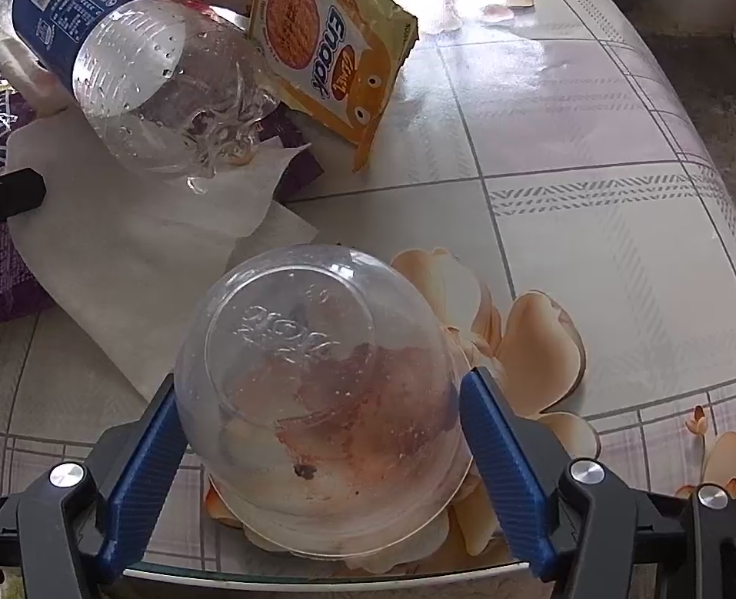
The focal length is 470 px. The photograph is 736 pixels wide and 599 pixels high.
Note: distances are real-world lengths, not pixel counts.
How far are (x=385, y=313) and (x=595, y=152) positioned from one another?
0.142m

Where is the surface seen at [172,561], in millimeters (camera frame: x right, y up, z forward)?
(-60, -86, 126)

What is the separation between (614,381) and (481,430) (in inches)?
2.59

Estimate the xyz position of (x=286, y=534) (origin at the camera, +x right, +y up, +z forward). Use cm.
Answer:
(-2.1, -6.5, 11.7)

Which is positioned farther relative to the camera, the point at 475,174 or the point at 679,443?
the point at 475,174

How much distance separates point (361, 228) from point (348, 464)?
102 mm

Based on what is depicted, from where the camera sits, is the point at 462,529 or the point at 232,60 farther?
the point at 232,60

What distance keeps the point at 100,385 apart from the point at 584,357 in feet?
0.576

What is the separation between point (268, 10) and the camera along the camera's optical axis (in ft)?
0.616

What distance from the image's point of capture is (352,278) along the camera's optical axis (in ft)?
0.351

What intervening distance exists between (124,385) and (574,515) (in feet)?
0.512

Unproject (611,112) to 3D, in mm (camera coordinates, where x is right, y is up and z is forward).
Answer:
(122, 88, 197)

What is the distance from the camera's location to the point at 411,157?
19.5 centimetres

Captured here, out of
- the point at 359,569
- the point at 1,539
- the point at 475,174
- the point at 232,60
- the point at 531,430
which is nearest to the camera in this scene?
the point at 1,539

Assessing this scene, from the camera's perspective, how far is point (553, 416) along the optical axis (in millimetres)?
135

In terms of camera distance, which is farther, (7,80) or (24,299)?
(7,80)

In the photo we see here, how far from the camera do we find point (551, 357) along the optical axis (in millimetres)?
144

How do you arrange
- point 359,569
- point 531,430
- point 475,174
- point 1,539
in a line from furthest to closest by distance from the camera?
point 475,174 > point 359,569 > point 531,430 > point 1,539

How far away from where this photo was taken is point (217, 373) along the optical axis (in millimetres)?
97

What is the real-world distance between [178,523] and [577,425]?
129 mm

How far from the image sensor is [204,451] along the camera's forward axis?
0.333ft

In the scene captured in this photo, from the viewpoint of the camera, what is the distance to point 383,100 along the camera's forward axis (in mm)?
171

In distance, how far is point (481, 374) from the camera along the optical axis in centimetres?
11.1
